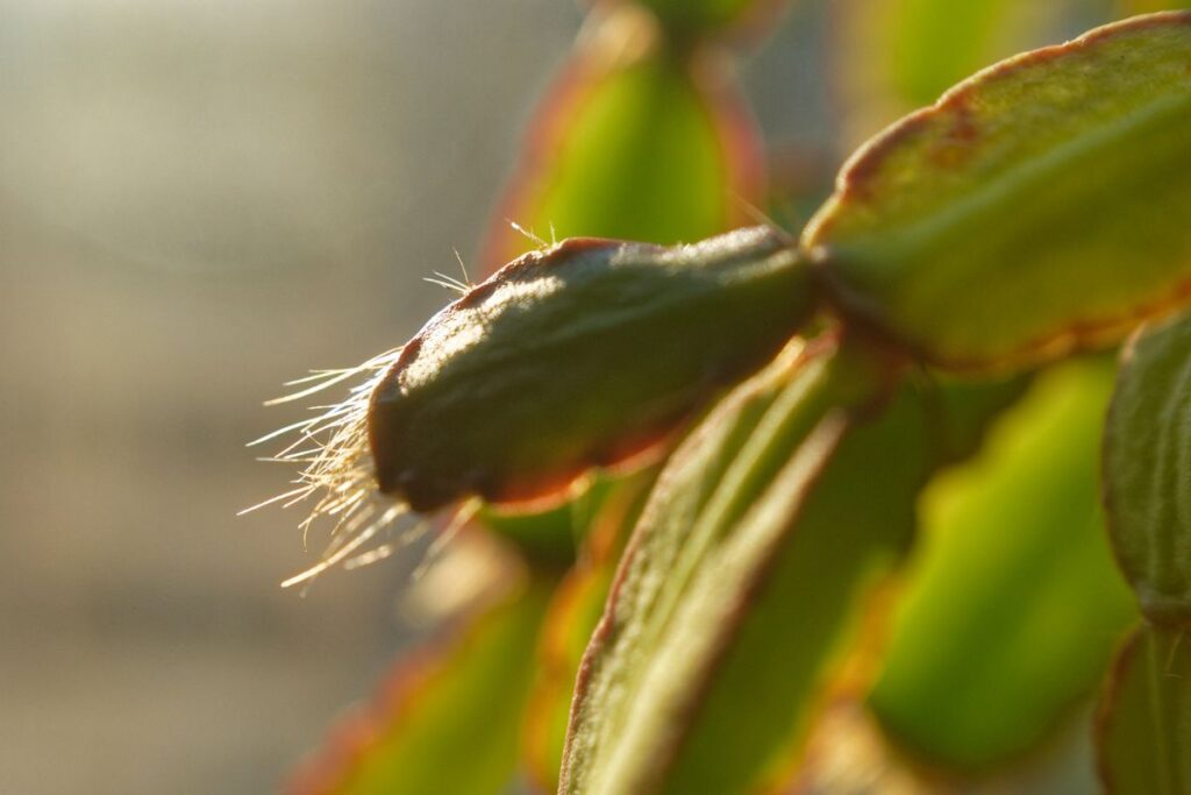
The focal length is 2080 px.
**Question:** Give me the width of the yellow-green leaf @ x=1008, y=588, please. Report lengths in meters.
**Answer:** 0.015 meters

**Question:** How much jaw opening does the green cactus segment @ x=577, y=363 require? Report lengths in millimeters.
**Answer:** 10 millimeters

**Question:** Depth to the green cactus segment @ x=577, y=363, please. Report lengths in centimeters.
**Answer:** 9.5 centimeters

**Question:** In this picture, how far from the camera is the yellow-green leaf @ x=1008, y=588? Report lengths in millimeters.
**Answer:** 138 millimeters

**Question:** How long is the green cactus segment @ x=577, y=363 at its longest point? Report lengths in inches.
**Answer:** 0.8 inches

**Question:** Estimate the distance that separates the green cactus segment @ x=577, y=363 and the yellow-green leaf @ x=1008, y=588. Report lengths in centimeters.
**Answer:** 5.4 centimeters

